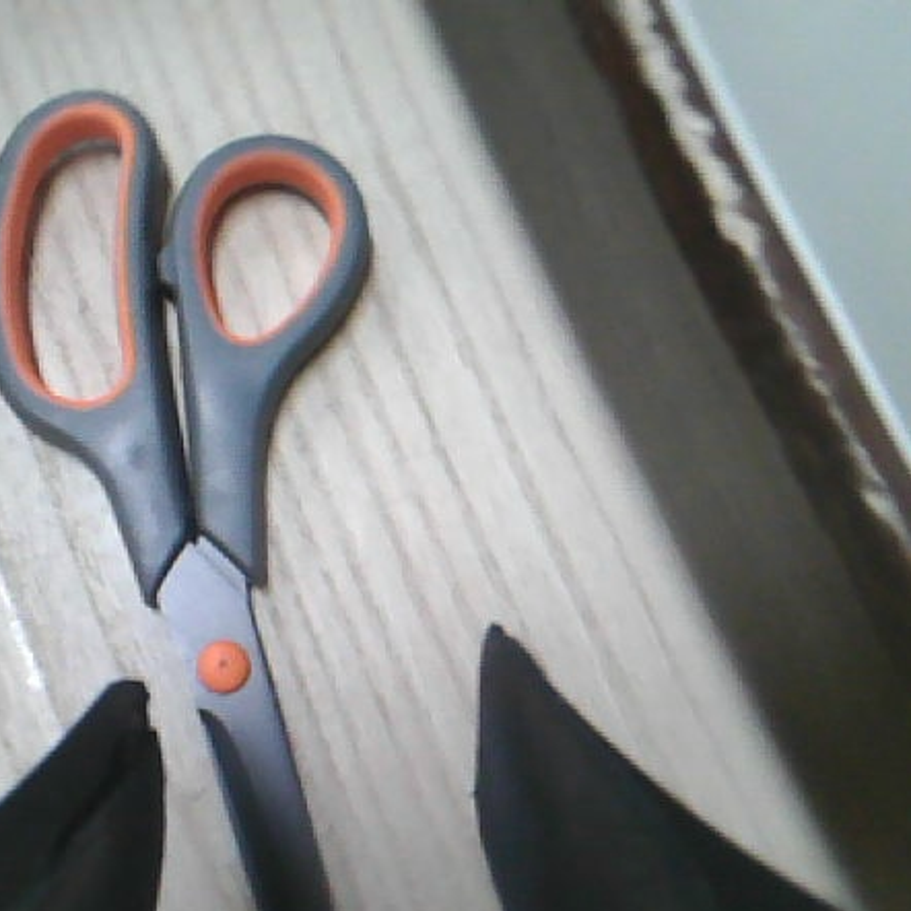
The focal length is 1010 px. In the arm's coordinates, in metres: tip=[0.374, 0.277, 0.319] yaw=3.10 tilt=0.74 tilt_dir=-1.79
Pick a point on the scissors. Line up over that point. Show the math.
Scissors: at (192, 516)
Where the gripper would land: (266, 794)
Gap right in the image ~ -0.015 m
Gap up in the image ~ 0.051 m
Image right, in the arm's axes = (cos(yaw), sin(yaw)) = (cos(3.10), sin(3.10)) = (-0.999, 0.042)
Image up, in the arm's axes = (-sin(yaw), cos(yaw)) = (-0.042, -0.999)
Move = gap right * image right + gap up * image up = -0.015 * (-0.999, 0.042) + 0.051 * (-0.042, -0.999) = (0.013, -0.052) m
New position = tip + move = (0.374, 0.277) + (0.013, -0.052) = (0.387, 0.225) m
Distance to move = sqrt(0.013**2 + (-0.052)**2) = 0.054 m
Already lined up (within 0.02 m)? 0.054 >= 0.02, so no
